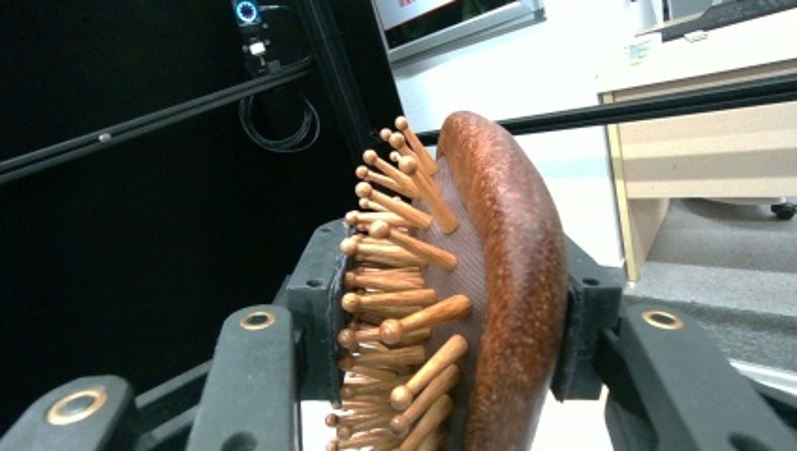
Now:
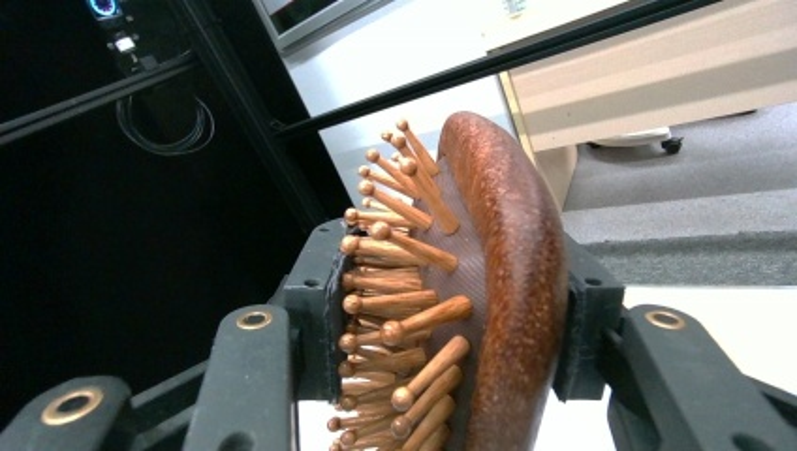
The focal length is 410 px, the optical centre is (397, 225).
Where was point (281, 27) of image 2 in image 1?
[392, 42]
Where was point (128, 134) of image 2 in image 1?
[246, 128]
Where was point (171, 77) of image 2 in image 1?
[290, 81]
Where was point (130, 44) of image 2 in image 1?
[261, 48]
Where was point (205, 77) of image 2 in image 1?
[318, 84]
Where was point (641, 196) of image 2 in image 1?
[740, 260]
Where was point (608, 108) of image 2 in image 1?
[720, 167]
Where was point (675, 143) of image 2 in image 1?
[789, 209]
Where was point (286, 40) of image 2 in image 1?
[396, 55]
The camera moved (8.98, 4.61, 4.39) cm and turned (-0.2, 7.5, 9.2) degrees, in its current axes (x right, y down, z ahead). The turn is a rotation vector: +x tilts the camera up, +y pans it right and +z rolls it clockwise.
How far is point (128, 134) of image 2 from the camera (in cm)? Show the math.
Match in image 1: (246, 128)
Lens distortion: small
Corrected for the turn = (246, 128) rotated by (0.2, -7.5, -9.2) degrees = (167, 152)
Disparity in x = 167 - 128 = 39 px
Pixels from centre = 167 - 397 = -230 px
Depth = (focal length * move right - pixels from centre * move ahead) / disparity = (410 * 8.98 - (-230) * 4.39) / 39 = (3681.8 - (-1009.7)) / 39 = 4691.5 / 39 = 120.3 cm
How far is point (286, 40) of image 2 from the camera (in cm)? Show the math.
Match in image 1: (396, 55)
Lens distortion: small
Corrected for the turn = (396, 55) rotated by (0.2, -7.5, -9.2) degrees = (314, 58)
Disparity in x = 314 - 286 = 28 px
Pixels from centre = 314 - 397 = -83 px
Depth = (focal length * move right - pixels from centre * move ahead) / disparity = (410 * 8.98 - (-83) * 4.39) / 28 = (3681.8 - (-364.37)) / 28 = 4046.17 / 28 = 144.5 cm
